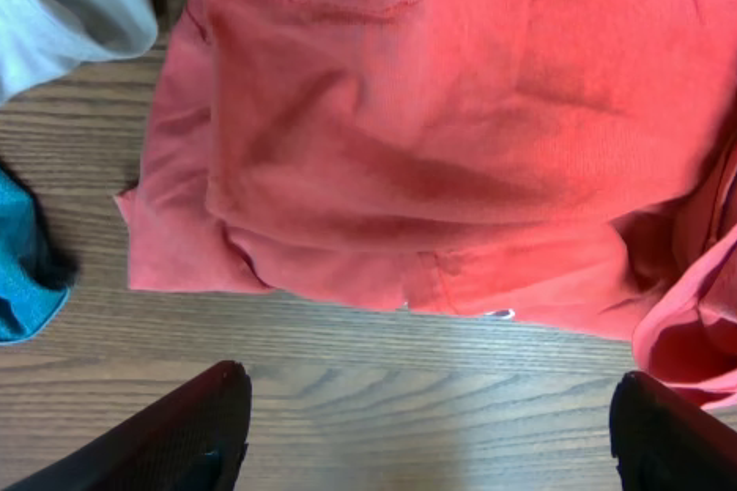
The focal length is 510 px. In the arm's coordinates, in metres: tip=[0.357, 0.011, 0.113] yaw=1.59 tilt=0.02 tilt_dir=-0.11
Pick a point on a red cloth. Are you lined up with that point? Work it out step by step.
Red cloth: at (459, 95)
Where the gripper would land: (434, 181)
Offset right in the picture ≈ 0.009 m
Offset up in the picture ≈ 0.030 m
Picture right, in the arm's axes = (cos(yaw), sin(yaw)) = (cos(1.59), sin(1.59)) = (-0.019, 1.000)
Picture up, in the arm's axes = (-sin(yaw), cos(yaw)) = (-1.000, -0.019)
Move = offset right * picture right + offset up * picture up = 0.009 * (-0.019, 1.000) + 0.030 * (-1.000, -0.019) = (-0.030, 0.008) m
New position = tip + move = (0.357, 0.011) + (-0.030, 0.008) = (0.327, 0.019) m
Distance to move = sqrt((-0.030)^2 + 0.008^2) = 0.031 m
Lined up (within 0.02 m)? 0.031 >= 0.02, so no
